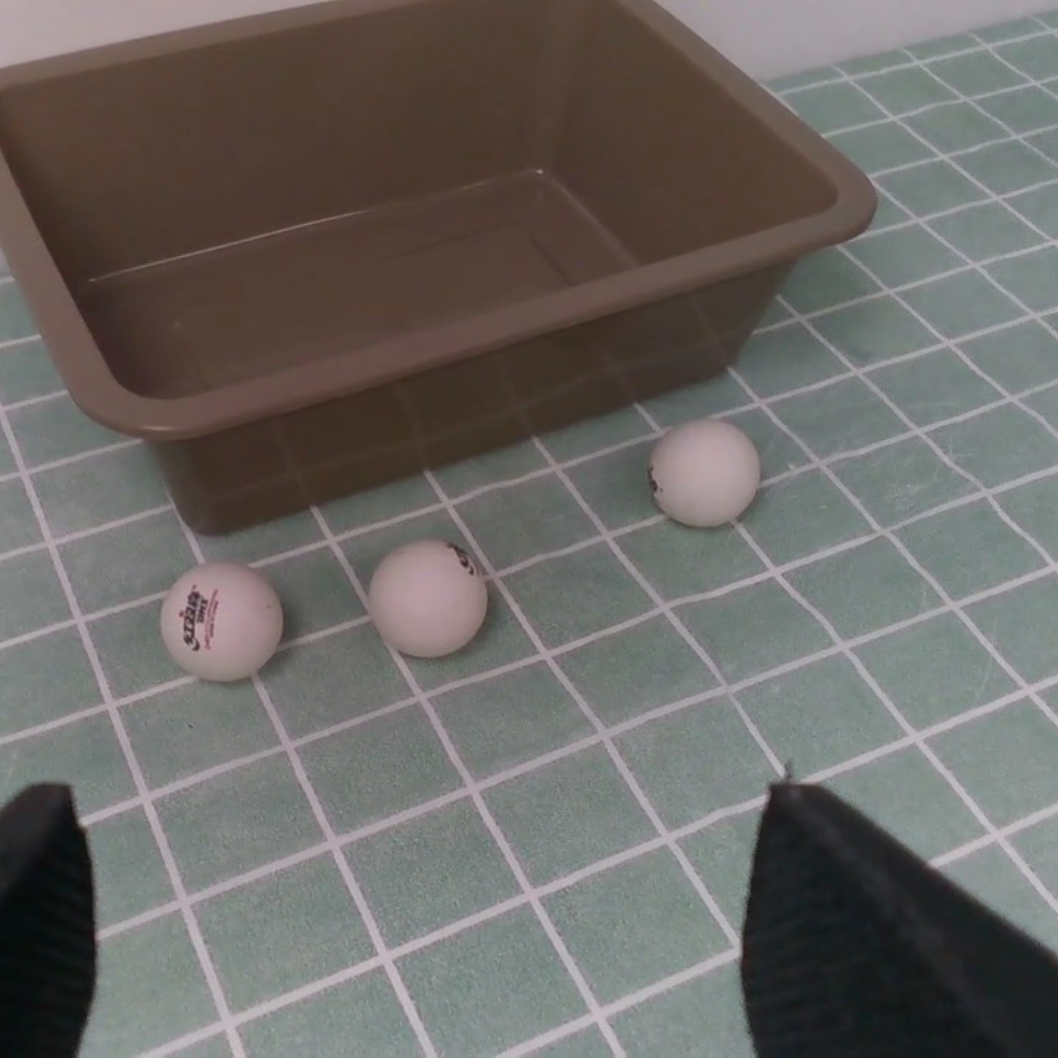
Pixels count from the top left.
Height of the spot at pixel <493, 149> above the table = 2 cm
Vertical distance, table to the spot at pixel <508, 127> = 3 cm
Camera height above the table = 36 cm
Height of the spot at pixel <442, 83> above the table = 6 cm
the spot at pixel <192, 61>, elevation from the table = 9 cm
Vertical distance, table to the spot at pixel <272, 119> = 6 cm
